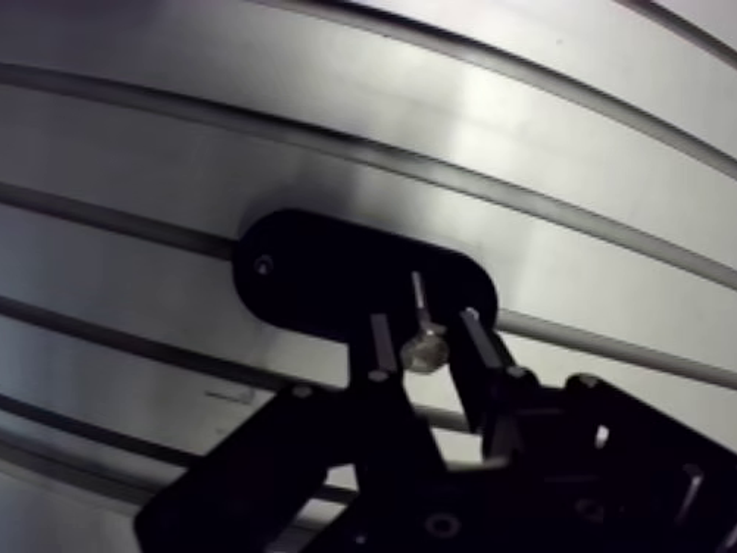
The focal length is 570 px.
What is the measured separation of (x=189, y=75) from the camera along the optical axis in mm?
195

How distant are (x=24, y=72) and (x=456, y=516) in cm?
22.5

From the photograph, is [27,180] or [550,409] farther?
[27,180]

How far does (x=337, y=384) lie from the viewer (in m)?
0.233

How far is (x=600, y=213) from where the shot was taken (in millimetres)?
224

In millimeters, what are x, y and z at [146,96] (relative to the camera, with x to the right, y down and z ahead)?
(-85, -71, 199)

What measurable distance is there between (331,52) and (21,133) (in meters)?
0.129

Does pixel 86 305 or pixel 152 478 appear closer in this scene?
pixel 86 305

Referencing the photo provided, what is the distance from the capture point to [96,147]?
198 mm

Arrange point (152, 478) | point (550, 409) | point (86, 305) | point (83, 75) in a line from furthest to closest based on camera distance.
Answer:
point (152, 478)
point (86, 305)
point (83, 75)
point (550, 409)

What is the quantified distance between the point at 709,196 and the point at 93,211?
27.2 cm

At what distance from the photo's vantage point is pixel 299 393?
0.422ft

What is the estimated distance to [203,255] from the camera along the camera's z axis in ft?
0.703

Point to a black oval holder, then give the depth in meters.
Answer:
(321,272), 0.212 meters

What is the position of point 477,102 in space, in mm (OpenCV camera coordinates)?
(43, -67, 208)

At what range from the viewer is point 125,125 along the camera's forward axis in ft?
0.648

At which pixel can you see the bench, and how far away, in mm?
(290, 116), 203 mm

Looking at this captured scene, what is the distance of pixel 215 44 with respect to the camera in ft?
0.634

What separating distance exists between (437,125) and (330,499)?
17.2 centimetres
